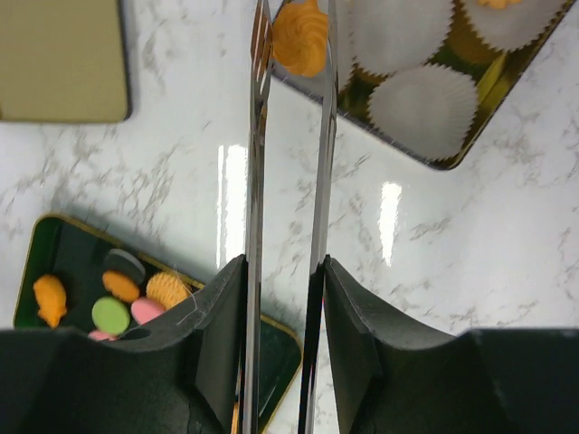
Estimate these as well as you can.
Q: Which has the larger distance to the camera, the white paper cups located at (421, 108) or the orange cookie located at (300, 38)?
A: the white paper cups
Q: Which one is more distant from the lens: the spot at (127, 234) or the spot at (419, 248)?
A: the spot at (127, 234)
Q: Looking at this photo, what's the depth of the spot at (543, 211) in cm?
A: 30.0 cm
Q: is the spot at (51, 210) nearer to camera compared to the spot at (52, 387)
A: no
